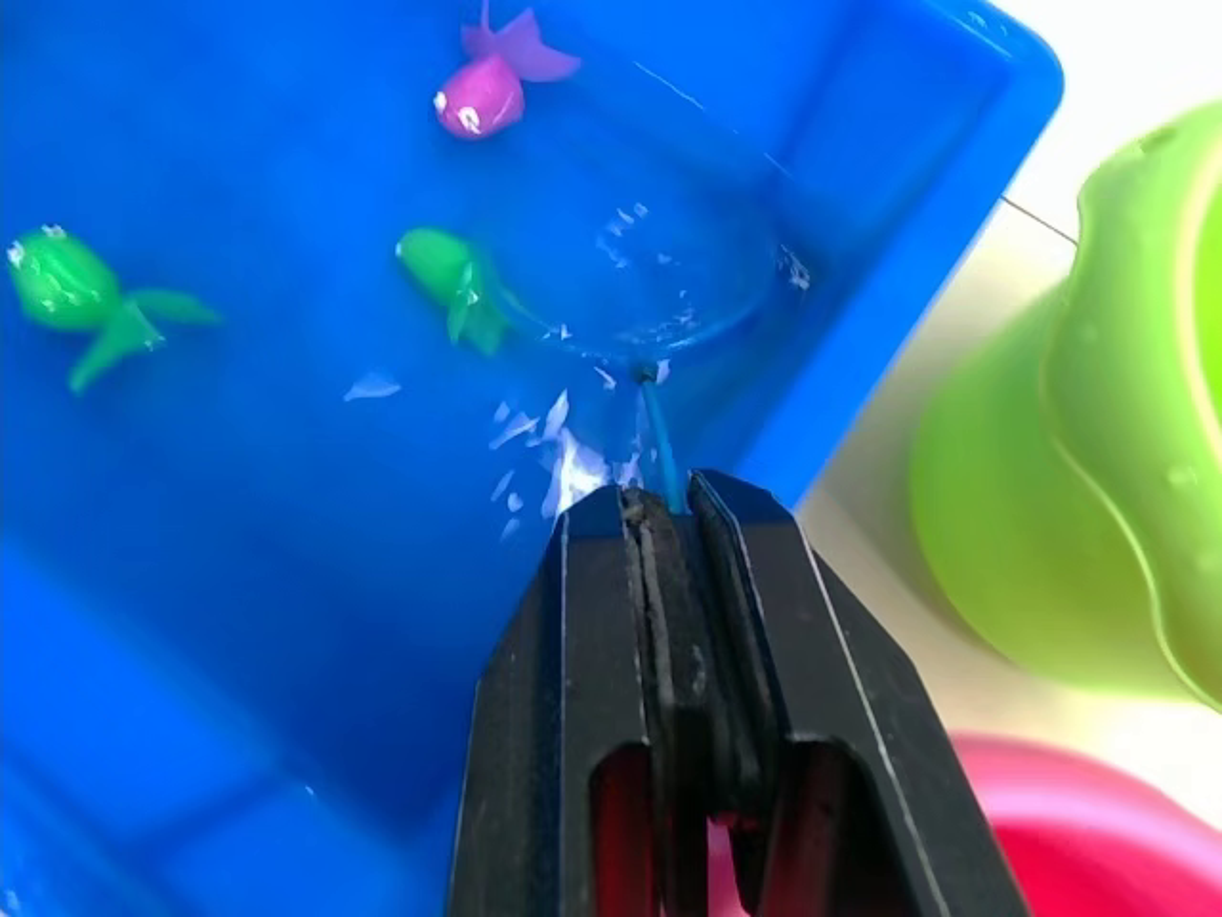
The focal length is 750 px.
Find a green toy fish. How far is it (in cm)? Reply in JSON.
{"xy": [434, 256], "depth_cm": 17.4}
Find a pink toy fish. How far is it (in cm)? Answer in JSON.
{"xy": [482, 100], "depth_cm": 18.1}
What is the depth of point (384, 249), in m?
0.179
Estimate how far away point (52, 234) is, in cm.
16.2
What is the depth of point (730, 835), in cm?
6.3
